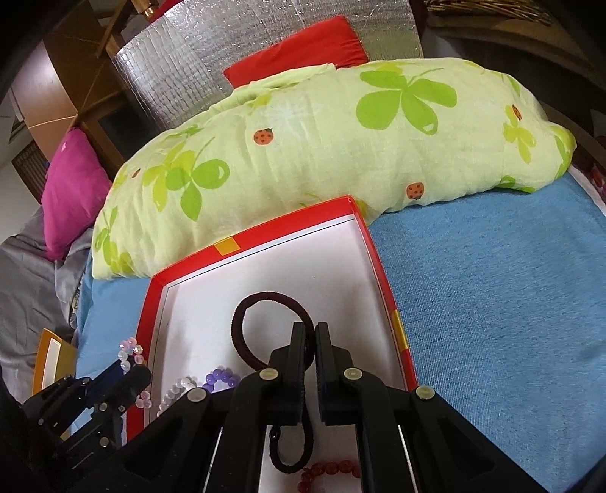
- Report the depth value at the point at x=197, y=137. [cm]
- 21.9 cm.
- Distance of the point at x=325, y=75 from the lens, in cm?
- Maybe 18.2 cm.
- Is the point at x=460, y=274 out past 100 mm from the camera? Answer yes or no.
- Yes.
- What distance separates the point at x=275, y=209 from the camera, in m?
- 0.213 m.
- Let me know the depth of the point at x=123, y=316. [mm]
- I'd say 284 mm.
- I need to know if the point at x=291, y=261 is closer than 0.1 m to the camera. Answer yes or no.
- No.
